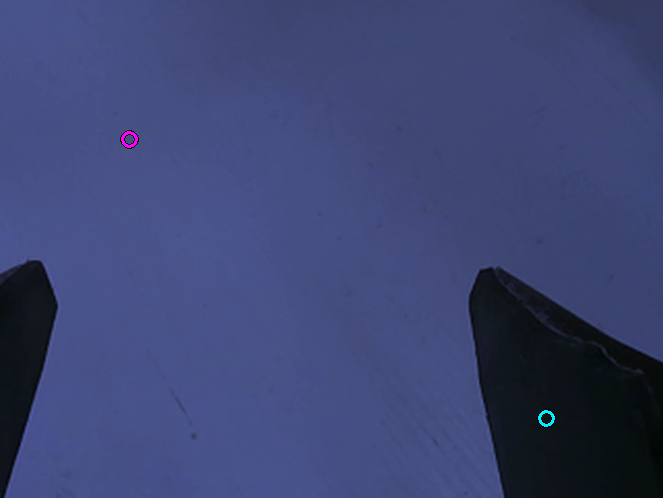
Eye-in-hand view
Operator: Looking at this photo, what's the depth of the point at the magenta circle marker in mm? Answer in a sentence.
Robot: The camera sees the point at the magenta circle marker at a depth of 365 mm.
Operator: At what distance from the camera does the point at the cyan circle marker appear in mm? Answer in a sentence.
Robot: Relative to the camera, the point at the cyan circle marker sits at a depth of 112 mm.
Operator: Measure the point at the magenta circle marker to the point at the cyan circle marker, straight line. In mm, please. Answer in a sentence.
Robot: The real-world distance between the point at the magenta circle marker and the point at the cyan circle marker is approximately 290 mm.
